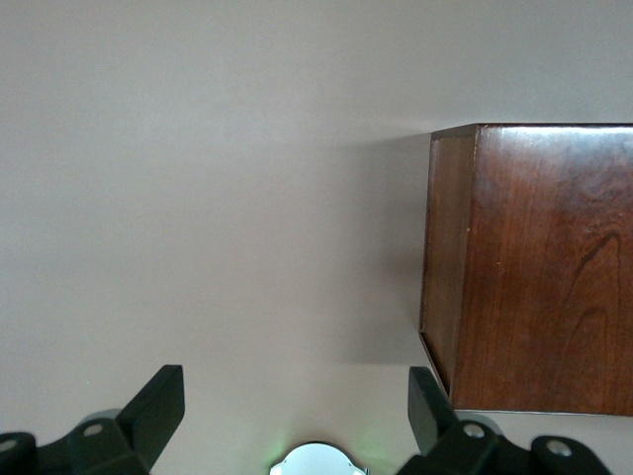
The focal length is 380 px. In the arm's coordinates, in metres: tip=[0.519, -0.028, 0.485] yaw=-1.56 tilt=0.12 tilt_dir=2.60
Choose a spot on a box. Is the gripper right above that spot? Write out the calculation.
Box: at (544, 268)
Spot straight below the gripper: (331, 223)
Error right in the image ≈ 0.246 m
Error up in the image ≈ -0.024 m
Image right, in the arm's axes = (cos(yaw), sin(yaw)) = (cos(-1.56), sin(-1.56)) = (0.011, -1.000)
Image up, in the arm's axes = (-sin(yaw), cos(yaw)) = (1.000, 0.011)
Move = error right · image right + error up · image up = 0.246 · (0.011, -1.000) + (-0.024) · (1.000, 0.011) = (-0.021, -0.246) m
New position = tip + move = (0.519, -0.028) + (-0.021, -0.246) = (0.498, -0.274) m
Distance to move = √((-0.021)² + (-0.246)²) = 0.247 m
Lined up (within 0.02 m)? 0.247 ≥ 0.02, so no
